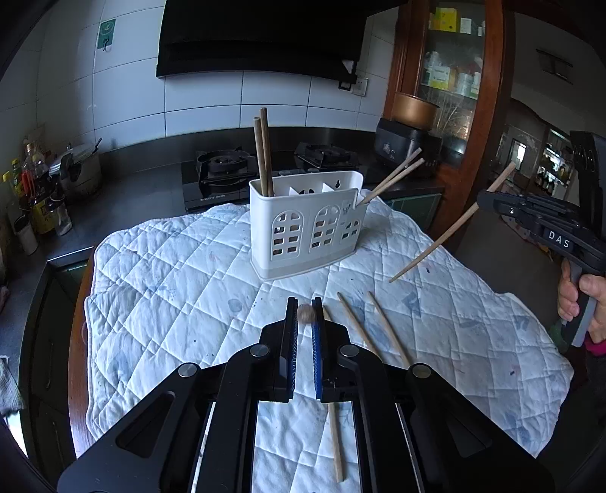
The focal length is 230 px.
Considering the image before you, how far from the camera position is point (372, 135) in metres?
1.24

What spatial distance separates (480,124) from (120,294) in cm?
133.8

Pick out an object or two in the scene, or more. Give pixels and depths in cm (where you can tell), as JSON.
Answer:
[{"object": "white chopstick caddy", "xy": [306, 227], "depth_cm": 32.7}, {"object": "range hood", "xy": [261, 38]}, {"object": "white quilted cloth", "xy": [170, 273], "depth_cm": 34.0}]

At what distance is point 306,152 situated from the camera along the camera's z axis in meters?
0.91

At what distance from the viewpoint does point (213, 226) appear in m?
0.45

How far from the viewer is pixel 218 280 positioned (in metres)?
0.34

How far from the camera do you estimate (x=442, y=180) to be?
1.01m

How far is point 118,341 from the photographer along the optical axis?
0.727 ft

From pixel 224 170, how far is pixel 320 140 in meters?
0.61

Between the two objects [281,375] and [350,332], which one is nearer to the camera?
[281,375]

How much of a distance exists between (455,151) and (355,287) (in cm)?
107.8

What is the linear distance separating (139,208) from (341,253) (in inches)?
21.90

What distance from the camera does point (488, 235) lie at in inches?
93.64

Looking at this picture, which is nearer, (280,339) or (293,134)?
(280,339)

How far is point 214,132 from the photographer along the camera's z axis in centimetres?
83.8

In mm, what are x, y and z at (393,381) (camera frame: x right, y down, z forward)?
(30, 46, 66)

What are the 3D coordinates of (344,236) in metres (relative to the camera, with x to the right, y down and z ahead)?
(0.066, -0.016, 0.388)
